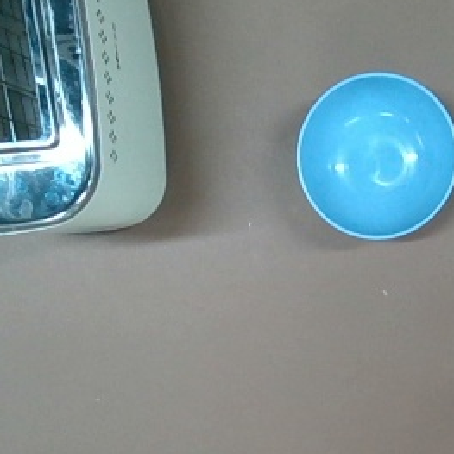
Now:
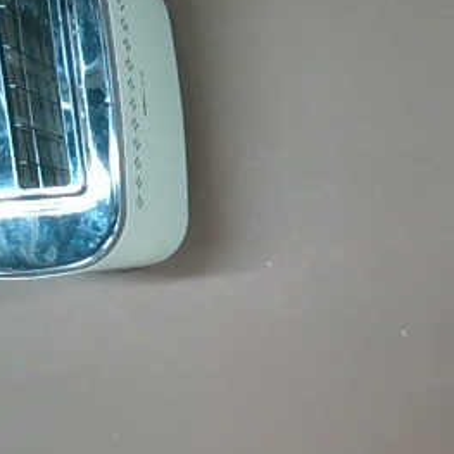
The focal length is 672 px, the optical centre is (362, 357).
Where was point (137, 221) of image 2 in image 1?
[112, 176]
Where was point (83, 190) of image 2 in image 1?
[56, 144]
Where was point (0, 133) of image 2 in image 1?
out of view
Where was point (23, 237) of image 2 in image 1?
out of view
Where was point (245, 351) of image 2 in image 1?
[226, 312]
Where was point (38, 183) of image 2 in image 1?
[11, 137]
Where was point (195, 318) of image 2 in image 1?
[176, 280]
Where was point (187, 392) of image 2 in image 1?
[169, 354]
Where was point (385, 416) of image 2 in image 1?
[367, 376]
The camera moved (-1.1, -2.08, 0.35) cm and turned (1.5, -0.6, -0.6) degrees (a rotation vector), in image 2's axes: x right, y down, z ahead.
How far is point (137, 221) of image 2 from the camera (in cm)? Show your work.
Same point in image 1: (112, 176)
Lens distortion: small
Corrected for the turn = (112, 176) rotated by (-1.5, 0.6, 0.6) degrees = (123, 193)
Disparity in y = 193 − 221 = -28 px
Pixels from centre = 193 − 357 = -164 px
Depth = (focal length × move down − pixels from centre × move ahead) ÷ disparity = (672 × (-2.08) − (-164) × 0.35) ÷ (-28) = (-1397.76 − (-57.4)) ÷ (-28) = -1340.36 ÷ (-28) = 47.9 cm
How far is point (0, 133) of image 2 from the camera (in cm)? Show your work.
Same point in image 1: out of view, so can't triangulate
Depth by eye ≈ 44.5 cm
